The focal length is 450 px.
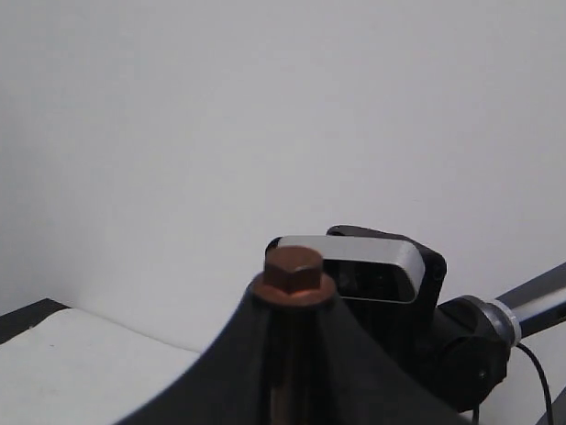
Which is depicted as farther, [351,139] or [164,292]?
[164,292]

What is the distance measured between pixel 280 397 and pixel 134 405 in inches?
24.29

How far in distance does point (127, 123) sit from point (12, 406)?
0.412 metres

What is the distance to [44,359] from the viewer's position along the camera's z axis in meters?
0.681

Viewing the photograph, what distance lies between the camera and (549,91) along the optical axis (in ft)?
1.785

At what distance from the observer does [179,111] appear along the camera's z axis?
0.679 m

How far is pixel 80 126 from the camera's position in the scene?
732mm

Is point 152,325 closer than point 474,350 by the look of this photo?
No

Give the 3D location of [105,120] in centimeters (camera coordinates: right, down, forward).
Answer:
(-28.3, -14.6, 71.7)

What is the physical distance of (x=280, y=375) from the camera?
3.98 inches

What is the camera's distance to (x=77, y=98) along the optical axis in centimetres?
71.9

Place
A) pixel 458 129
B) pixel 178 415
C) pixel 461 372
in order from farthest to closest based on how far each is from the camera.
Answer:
pixel 458 129 → pixel 461 372 → pixel 178 415

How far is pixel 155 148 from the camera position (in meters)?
0.706

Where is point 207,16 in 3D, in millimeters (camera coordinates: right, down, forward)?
(-105, -274, 626)

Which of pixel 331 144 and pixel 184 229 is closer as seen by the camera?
pixel 331 144

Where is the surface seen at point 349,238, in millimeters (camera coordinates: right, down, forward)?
(35, 13, 239)

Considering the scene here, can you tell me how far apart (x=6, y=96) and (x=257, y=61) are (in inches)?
17.45

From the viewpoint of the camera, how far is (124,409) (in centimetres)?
62.5

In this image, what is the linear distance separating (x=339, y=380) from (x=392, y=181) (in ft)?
1.857

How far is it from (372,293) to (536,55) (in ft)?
1.483

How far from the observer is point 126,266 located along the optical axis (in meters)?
0.780

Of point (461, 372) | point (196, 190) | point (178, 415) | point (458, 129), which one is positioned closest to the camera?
point (178, 415)

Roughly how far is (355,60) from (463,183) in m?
0.215
